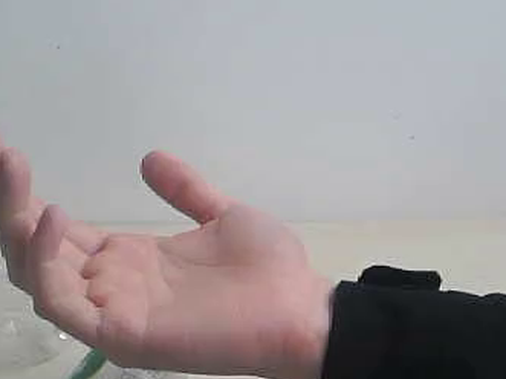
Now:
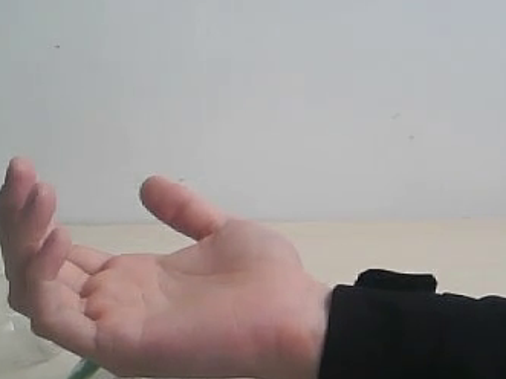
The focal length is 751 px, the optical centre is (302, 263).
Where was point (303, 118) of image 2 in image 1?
[304, 117]
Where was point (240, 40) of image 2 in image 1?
[242, 39]
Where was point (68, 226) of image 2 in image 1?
[68, 225]
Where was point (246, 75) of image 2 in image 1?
[248, 74]
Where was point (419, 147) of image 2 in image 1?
[421, 146]
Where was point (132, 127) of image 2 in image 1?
[133, 126]
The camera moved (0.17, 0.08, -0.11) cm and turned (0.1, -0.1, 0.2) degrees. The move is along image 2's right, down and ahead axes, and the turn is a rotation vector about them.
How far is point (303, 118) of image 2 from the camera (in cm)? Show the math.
Match in image 1: (304, 117)
Lens distortion: small
Corrected for the turn = (304, 117) rotated by (-0.1, 0.1, -0.2) degrees = (305, 118)
Parallax in x = 305 - 303 = 2 px, too small to triangulate
Depth: about 64.9 cm
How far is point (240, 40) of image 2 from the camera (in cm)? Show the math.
Match in image 1: (242, 39)
Lens distortion: small
Corrected for the turn = (242, 39) rotated by (-0.1, 0.1, -0.2) degrees = (243, 41)
Parallax in x = 243 - 240 = 3 px, too small to triangulate
Depth: about 61.5 cm
